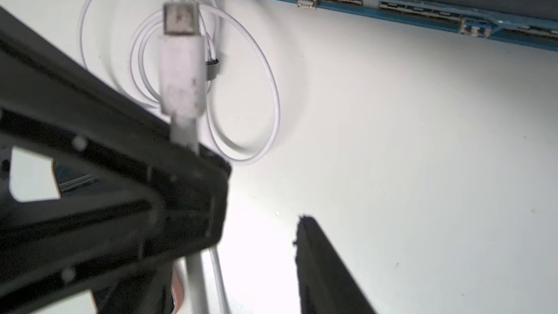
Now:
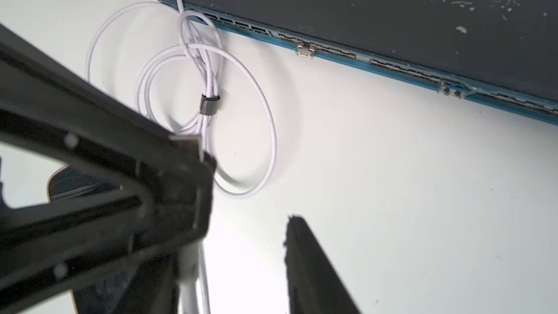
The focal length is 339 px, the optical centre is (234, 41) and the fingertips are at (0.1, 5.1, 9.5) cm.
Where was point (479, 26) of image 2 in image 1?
out of view
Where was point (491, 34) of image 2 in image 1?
out of view
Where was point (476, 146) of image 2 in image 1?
[503, 90]
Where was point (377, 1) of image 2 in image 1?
out of view
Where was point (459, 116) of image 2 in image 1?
[483, 57]
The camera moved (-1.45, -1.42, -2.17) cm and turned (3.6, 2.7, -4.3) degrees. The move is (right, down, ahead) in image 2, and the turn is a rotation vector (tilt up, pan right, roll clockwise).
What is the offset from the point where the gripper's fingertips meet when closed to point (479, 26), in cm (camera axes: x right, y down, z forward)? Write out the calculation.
Match in image 1: out of view, so can't triangulate
Depth by eye ≈ 20.8 cm
Right of the camera = (x - centre x) * depth / focal length = (479 - 234) * 20.8 / 339 = 15.0 cm
Down from the camera = (y - centre y) * depth / focal length = (26 - 41) * 20.8 / 339 = -0.9 cm
From the fingertips = (right, down, depth) - fingertips = (15.0, -0.9, 20.8) - (0.1, 5.1, 9.5) = (14.9, -6.0, 11.3) cm
Would closing now pinch that exact spot? no
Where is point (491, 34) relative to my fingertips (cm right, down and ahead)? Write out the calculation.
Match in image 1: out of view, so can't triangulate
Depth by eye ≈ 20.5 cm
Right of the camera = (x - centre x) * depth / focal length = (491 - 234) * 20.5 / 339 = 15.5 cm
Down from the camera = (y - centre y) * depth / focal length = (34 - 41) * 20.5 / 339 = -0.4 cm
From the fingertips = (right, down, depth) - fingertips = (15.5, -0.4, 20.5) - (0.1, 5.1, 9.5) = (15.4, -5.5, 11.0) cm
Would closing now pinch that exact spot? no
